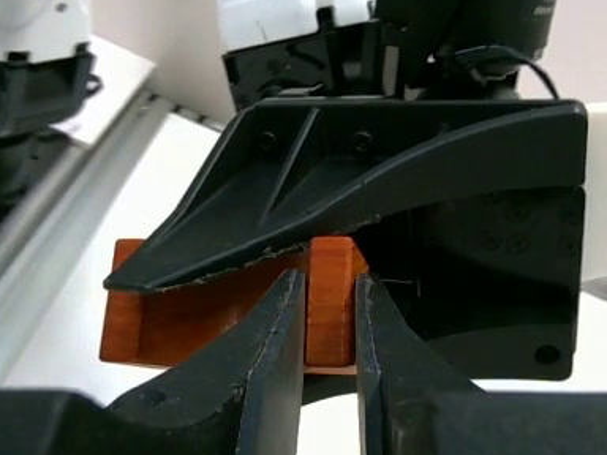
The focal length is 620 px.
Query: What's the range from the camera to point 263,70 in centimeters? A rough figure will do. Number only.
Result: 28
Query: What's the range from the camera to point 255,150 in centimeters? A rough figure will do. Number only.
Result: 19
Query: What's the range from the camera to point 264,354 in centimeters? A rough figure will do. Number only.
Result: 9
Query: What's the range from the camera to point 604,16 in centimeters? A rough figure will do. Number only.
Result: 64
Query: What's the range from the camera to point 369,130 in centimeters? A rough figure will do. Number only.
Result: 18
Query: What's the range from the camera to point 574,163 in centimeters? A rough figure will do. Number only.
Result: 16
